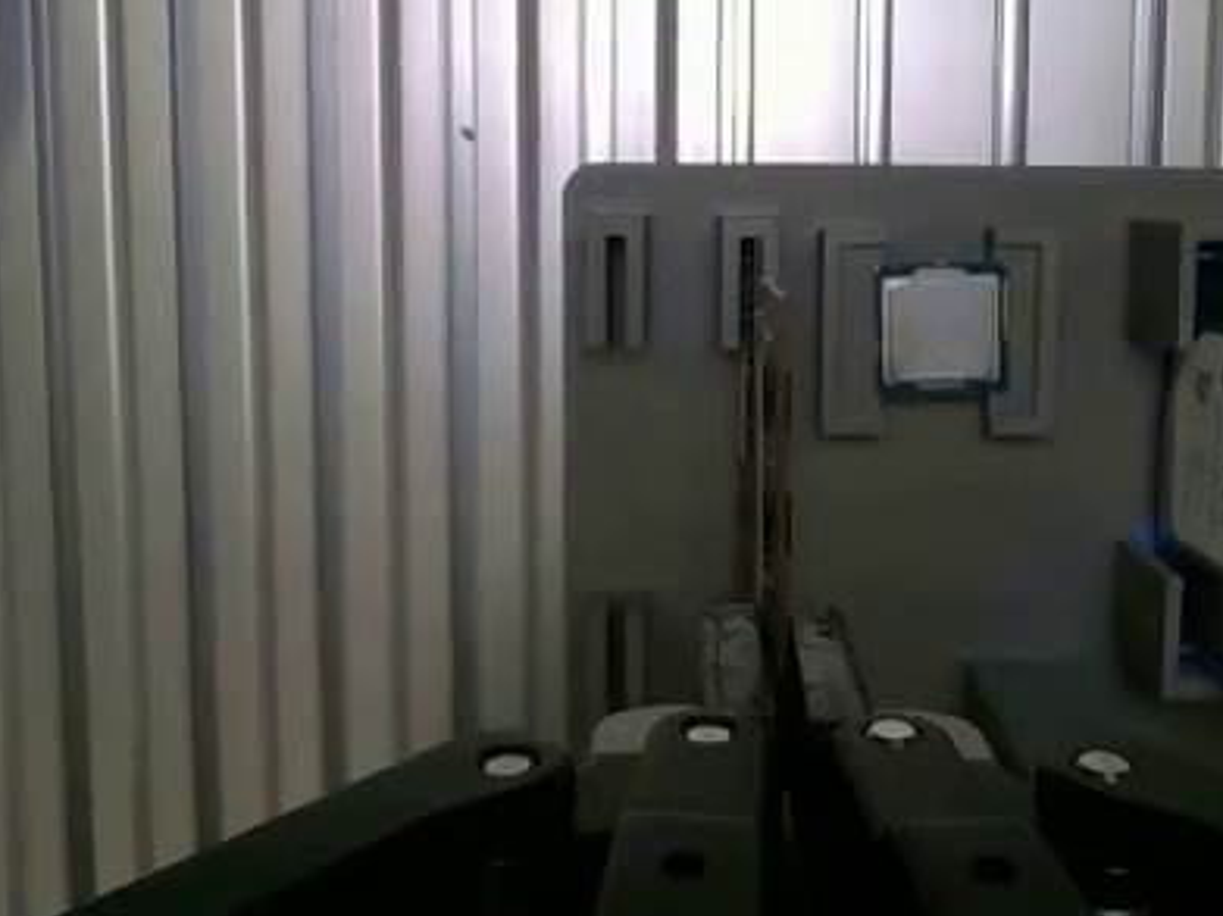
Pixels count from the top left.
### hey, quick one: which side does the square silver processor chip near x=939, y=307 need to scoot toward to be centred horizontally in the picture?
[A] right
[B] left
[B] left

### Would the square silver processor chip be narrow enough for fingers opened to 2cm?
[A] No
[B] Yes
[A] No

